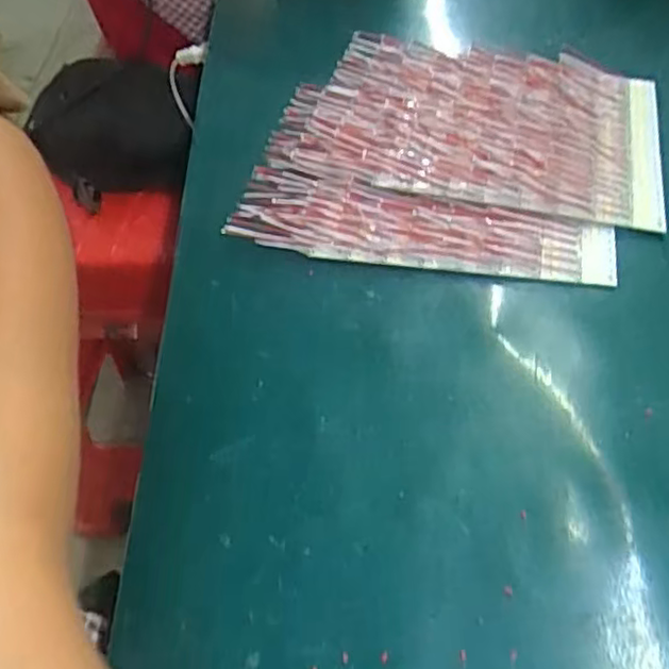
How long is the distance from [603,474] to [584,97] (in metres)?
0.240

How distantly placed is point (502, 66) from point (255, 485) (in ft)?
0.959

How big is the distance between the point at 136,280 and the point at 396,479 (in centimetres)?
50.8

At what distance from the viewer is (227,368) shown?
0.971 feet

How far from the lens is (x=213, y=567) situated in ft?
0.779

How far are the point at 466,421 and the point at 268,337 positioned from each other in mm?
93

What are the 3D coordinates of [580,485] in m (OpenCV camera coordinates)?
(0.085, 0.052, 0.246)

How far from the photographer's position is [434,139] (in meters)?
0.366

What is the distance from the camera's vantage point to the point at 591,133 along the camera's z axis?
37.8 cm

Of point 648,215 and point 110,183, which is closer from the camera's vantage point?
point 648,215

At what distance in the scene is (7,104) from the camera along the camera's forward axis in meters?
0.259

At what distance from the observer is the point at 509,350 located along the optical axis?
0.959 feet

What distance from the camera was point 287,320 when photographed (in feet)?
1.032

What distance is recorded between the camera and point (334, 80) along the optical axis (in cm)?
40.5

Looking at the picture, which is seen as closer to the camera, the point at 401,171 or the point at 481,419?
the point at 481,419

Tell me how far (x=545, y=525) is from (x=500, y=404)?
5.2 centimetres

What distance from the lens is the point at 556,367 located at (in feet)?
0.925

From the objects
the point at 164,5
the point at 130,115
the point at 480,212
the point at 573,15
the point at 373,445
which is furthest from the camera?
the point at 164,5

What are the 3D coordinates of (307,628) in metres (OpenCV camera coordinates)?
(-0.008, 0.091, 0.222)

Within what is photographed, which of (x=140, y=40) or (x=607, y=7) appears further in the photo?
(x=140, y=40)

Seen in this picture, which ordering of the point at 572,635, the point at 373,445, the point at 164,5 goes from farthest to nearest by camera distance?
the point at 164,5 > the point at 373,445 > the point at 572,635

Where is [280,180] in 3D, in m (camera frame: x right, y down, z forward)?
(-0.028, -0.080, 0.369)

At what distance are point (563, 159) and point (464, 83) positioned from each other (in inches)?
3.17
